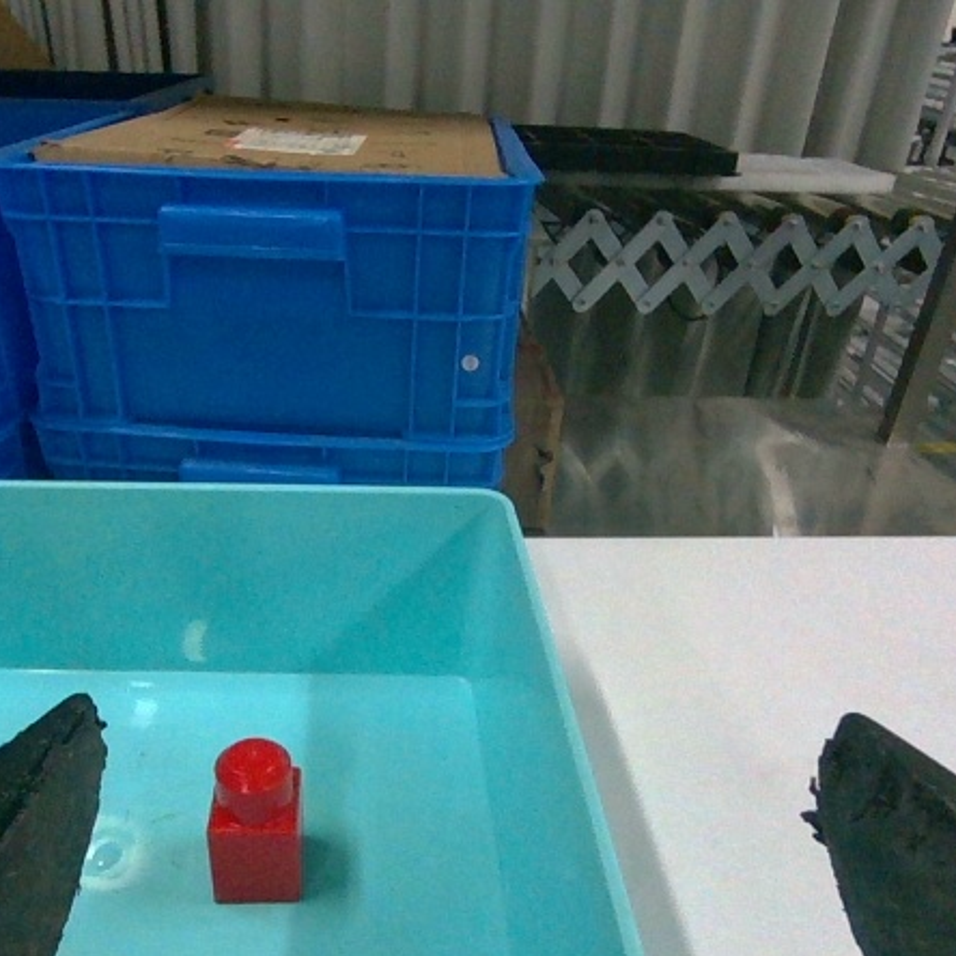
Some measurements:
On which side, left or right, of the fingers is the red block? left
What's the z-distance of the red block from the camera? In cm, please. 28.5 cm
Along the hand's up/down axis, how far is the red block from the gripper's pointing line? In cm, please. 15.1 cm down
